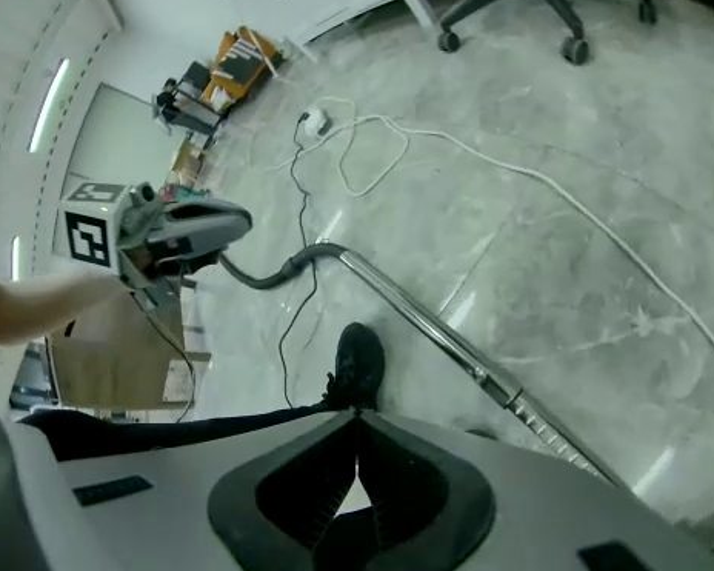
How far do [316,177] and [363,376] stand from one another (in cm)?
67.4

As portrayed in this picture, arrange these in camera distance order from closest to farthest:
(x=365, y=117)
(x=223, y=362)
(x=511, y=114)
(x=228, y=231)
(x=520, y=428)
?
(x=228, y=231) → (x=520, y=428) → (x=511, y=114) → (x=365, y=117) → (x=223, y=362)

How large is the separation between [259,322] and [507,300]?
2.416ft

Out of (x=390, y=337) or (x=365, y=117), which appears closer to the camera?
(x=390, y=337)

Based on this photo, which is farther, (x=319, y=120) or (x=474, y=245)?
(x=319, y=120)

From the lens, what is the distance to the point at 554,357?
26.8 centimetres

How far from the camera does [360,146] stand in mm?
663

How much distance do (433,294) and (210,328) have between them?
1.170 m

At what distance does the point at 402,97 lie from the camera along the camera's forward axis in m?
0.612

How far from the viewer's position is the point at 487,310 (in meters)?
0.351

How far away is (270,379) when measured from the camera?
666 millimetres

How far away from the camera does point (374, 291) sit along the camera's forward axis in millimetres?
502

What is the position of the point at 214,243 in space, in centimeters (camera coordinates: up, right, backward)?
(4.5, -14.9, -22.2)

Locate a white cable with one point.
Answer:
[585,214]

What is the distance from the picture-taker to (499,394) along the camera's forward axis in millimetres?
287

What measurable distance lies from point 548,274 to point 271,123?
5.692ft

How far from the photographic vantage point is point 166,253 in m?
0.210

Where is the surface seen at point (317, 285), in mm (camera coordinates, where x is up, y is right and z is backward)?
(0, -106, -622)
